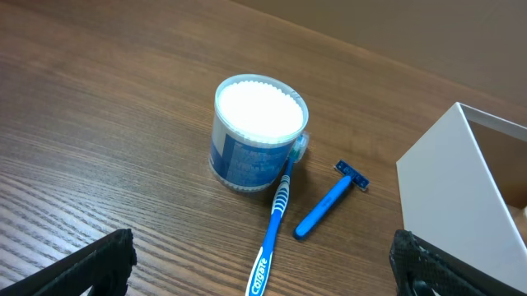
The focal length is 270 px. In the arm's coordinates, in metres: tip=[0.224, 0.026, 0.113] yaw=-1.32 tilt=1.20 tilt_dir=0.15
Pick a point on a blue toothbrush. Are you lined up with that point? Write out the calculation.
Blue toothbrush: pixel (260, 271)
Going straight down, the gripper lands: below the image
Offset right in the image ~ 0.030 m
Offset up in the image ~ 0.032 m
Image right, in the arm's axes = (cos(yaw), sin(yaw)) = (cos(-1.32), sin(-1.32)) = (0.248, -0.969)
Image up, in the arm's axes = (-sin(yaw), cos(yaw)) = (0.969, 0.248)
Move = offset right * image right + offset up * image up = 0.030 * (0.248, -0.969) + 0.032 * (0.969, 0.248) = (0.038, -0.021) m
Target = tip + move = (0.224, 0.026) + (0.038, -0.021) = (0.262, 0.005) m
Length of the move = sqrt(0.038**2 + (-0.021)**2) = 0.043 m
Lined up (within 0.02 m)? 0.043 >= 0.02, so no
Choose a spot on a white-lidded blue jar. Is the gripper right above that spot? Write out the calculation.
White-lidded blue jar: pixel (249, 154)
Going straight down, the gripper lands: below the image
Offset right in the image ~ 0.007 m
Offset up in the image ~ 0.104 m
Image right, in the arm's axes = (cos(yaw), sin(yaw)) = (cos(-1.32), sin(-1.32)) = (0.248, -0.969)
Image up, in the arm's axes = (-sin(yaw), cos(yaw)) = (0.969, 0.248)
Move = offset right * image right + offset up * image up = 0.007 * (0.248, -0.969) + 0.104 * (0.969, 0.248) = (0.103, 0.019) m
Target = tip + move = (0.224, 0.026) + (0.103, 0.019) = (0.327, 0.045) m
Length of the move = sqrt(0.103**2 + 0.019**2) = 0.105 m
Lined up (within 0.02 m)? 0.105 >= 0.02, so no
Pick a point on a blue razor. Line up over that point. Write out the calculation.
Blue razor: pixel (352, 178)
Going straight down, the gripper lands: below the image
Offset right in the image ~ 0.132 m
Offset up in the image ~ 0.137 m
Image right, in the arm's axes = (cos(yaw), sin(yaw)) = (cos(-1.32), sin(-1.32)) = (0.248, -0.969)
Image up, in the arm's axes = (-sin(yaw), cos(yaw)) = (0.969, 0.248)
Move = offset right * image right + offset up * image up = 0.132 * (0.248, -0.969) + 0.137 * (0.969, 0.248) = (0.165, -0.094) m
Target = tip + move = (0.224, 0.026) + (0.165, -0.094) = (0.389, -0.068) m
Length of the move = sqrt(0.165**2 + (-0.094)**2) = 0.190 m
Lined up before moving (within 0.02 m)? 0.190 >= 0.02, so no
